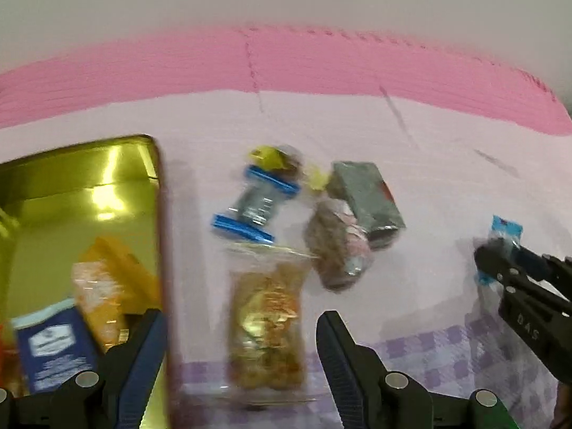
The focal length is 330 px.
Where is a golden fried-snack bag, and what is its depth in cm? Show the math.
Position in the image: (268, 332)
Endpoints: (229, 323), (300, 325)
Size in the image = sqrt((300 - 229)^2 + (325 - 323)^2) = 71 px
True size: about 4.0 cm
Distance = focal length * true size / size in the image = 330 * 4.0 / 71 = 18.6 cm
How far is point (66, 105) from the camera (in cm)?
30.3
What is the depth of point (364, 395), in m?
0.069
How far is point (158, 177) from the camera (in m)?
0.187
